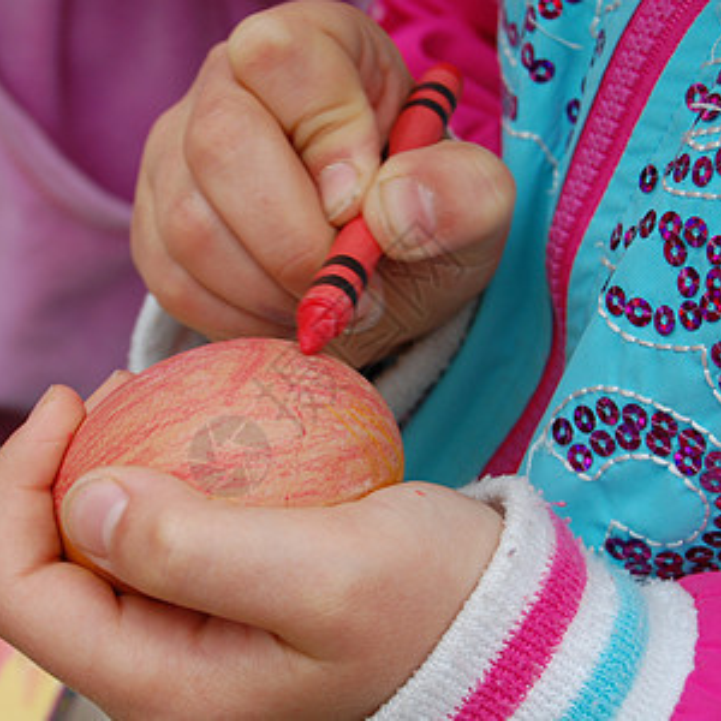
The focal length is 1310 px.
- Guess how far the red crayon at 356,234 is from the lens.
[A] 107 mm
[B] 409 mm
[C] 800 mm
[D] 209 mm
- D
